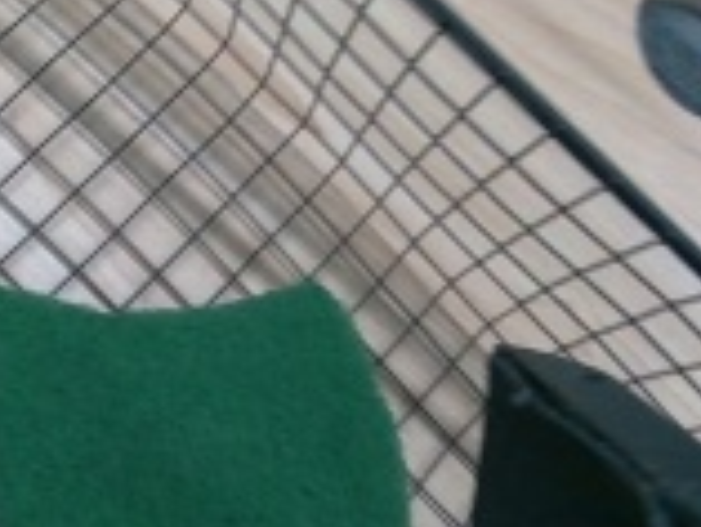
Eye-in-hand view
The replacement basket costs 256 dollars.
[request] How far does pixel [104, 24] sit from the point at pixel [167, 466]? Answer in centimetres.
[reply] 11.9 cm
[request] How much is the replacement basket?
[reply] It costs 256 dollars.
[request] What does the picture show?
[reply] It shows a close-up of a black wire mesh basket with a fuzzy green item in front of it and a dark gripper finger nearby.
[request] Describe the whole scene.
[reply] A black wire mesh basket sits on a pale, wood-like surface, seen close up and a little blurred. A fuzzy green item covers the lower left, and a dark gripper finger reaches in at the lower right. Part of a dark rounded object shows in the top right corner.
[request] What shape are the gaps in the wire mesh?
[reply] Roughly square or diamond-shaped
